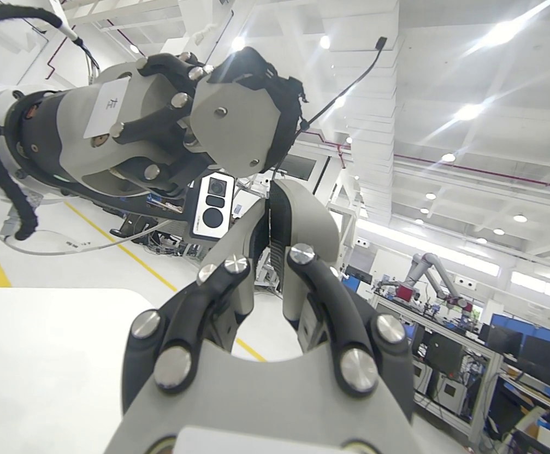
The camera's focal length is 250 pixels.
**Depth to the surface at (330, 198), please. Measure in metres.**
6.760 m or so.

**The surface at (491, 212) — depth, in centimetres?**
558.3 cm.

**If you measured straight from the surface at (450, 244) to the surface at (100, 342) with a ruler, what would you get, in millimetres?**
Estimated: 7170 mm.

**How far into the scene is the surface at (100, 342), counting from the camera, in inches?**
That's 20.1 in.

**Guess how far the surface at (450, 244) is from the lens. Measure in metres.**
The depth is 6.055 m.

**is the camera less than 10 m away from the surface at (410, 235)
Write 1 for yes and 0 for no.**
1

